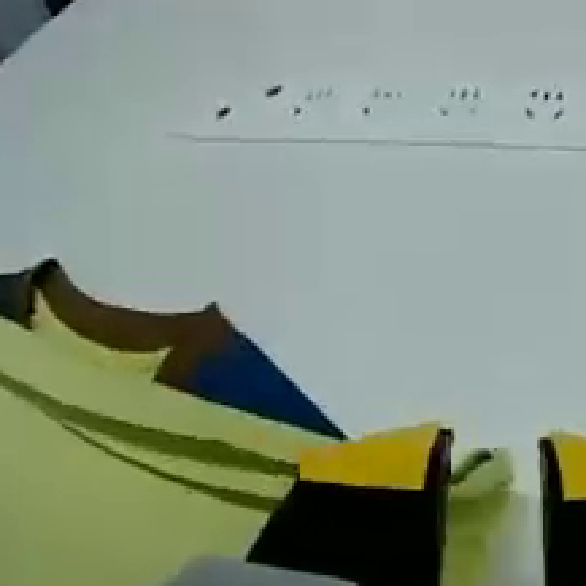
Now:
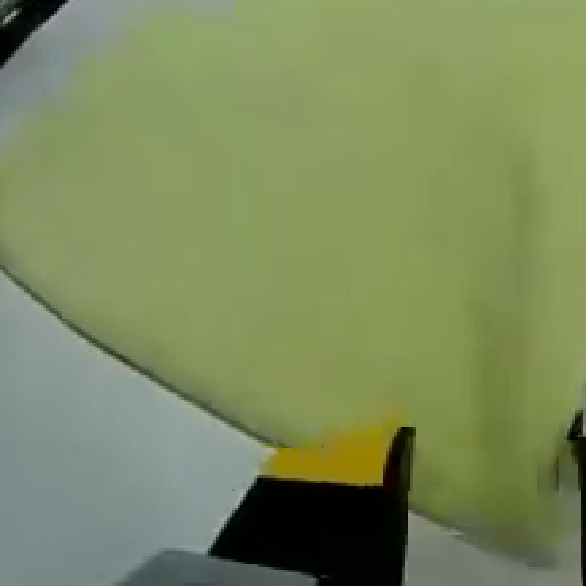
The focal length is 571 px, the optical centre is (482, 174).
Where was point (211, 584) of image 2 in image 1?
on the gripper
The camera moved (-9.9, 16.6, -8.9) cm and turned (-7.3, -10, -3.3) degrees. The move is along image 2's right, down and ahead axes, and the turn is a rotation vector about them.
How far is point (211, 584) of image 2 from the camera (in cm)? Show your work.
In image 1: it moves with the camera, so can't triangulate
Estimated depth ≈ 5.1 cm
